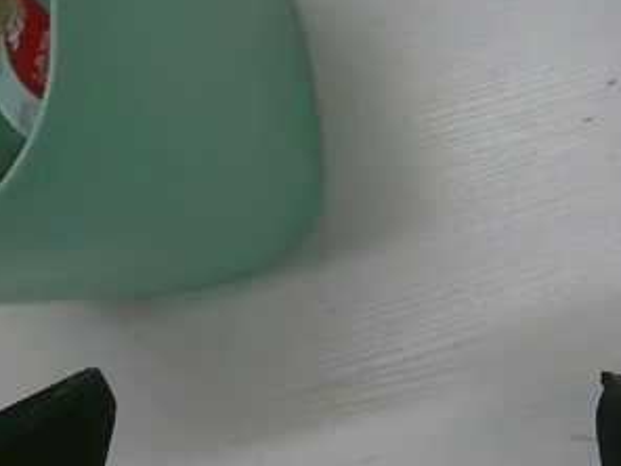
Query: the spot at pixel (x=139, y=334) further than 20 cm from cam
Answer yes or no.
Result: Yes.
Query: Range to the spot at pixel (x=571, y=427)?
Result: ~39.8 cm.
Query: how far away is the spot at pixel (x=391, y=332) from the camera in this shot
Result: ~43.1 cm.
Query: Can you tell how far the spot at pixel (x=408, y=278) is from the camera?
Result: ~43.1 cm.
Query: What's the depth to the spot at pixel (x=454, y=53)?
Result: ~43.5 cm.
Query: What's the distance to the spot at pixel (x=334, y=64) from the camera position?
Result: ~45.6 cm.
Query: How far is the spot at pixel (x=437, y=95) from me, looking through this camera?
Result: ~43.6 cm.
